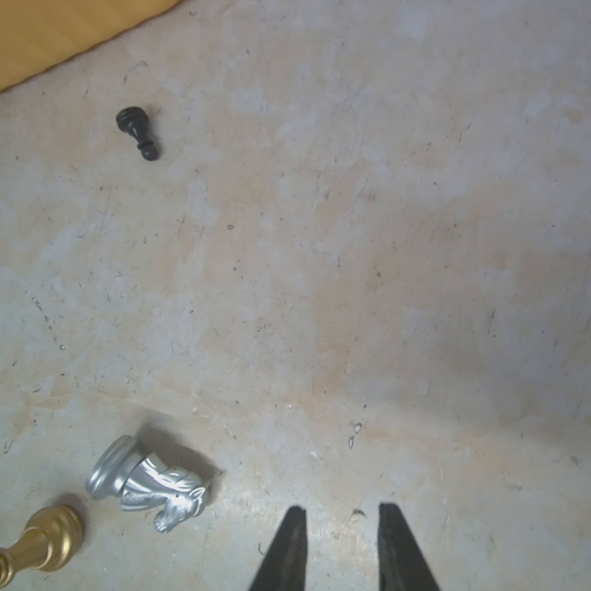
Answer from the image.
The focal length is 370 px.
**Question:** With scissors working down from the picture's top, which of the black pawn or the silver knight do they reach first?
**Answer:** The black pawn

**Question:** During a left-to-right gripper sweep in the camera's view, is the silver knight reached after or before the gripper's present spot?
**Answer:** Before

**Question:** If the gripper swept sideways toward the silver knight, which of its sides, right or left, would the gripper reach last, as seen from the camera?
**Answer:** Left

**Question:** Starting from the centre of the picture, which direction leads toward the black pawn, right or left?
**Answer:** Left

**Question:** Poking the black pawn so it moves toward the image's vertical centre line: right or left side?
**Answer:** Left

